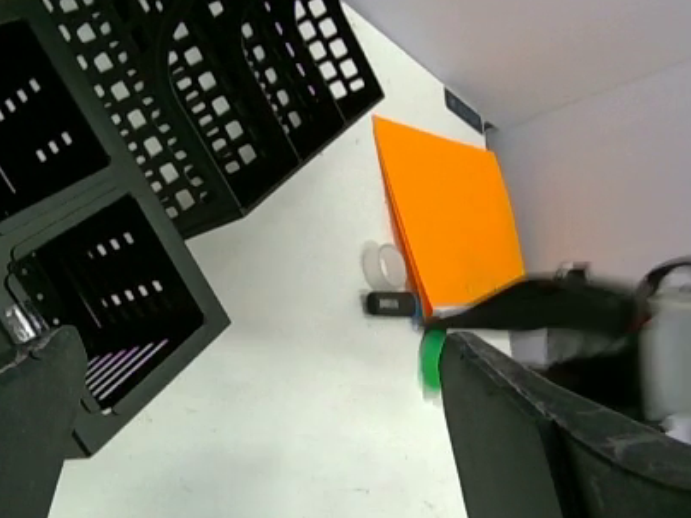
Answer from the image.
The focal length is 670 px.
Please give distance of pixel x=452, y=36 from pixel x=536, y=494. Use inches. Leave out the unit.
33.7
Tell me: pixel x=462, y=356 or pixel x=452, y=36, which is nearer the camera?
pixel x=462, y=356
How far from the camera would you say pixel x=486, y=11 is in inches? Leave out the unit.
33.1
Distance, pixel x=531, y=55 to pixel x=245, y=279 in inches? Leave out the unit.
22.7
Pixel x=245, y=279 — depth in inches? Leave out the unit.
21.8
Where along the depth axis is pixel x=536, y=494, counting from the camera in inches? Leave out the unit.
3.7
